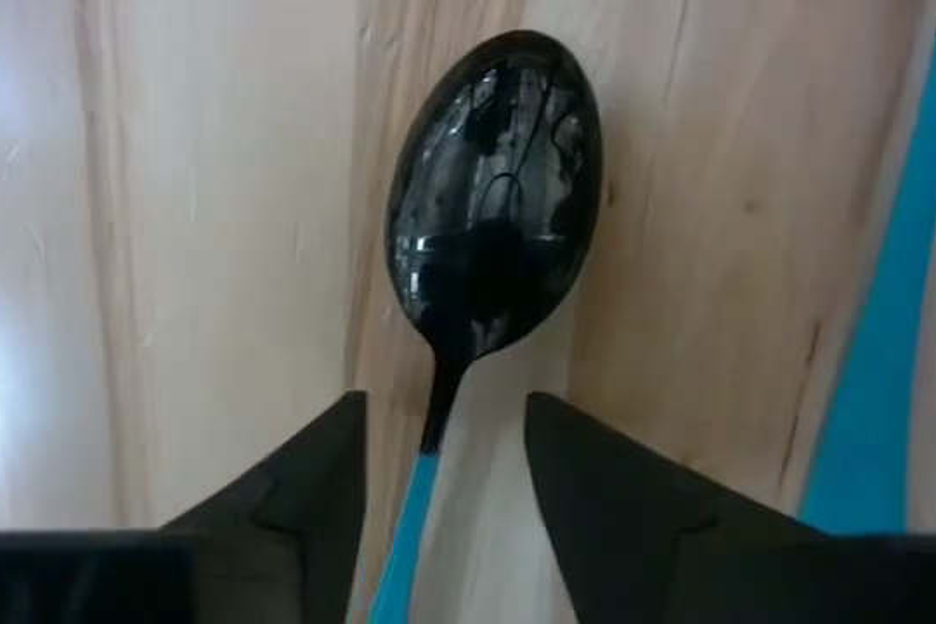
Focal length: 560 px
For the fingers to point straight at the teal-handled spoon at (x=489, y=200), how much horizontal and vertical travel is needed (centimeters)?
0.3 right; 4.3 up
